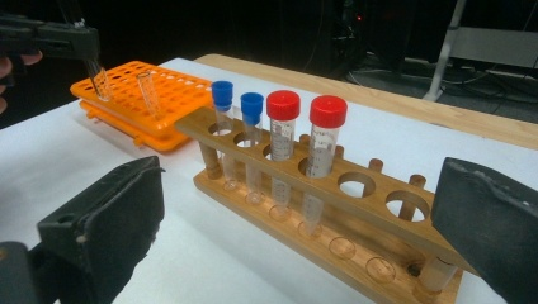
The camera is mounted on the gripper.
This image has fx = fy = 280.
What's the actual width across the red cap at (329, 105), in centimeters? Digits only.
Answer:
1.9
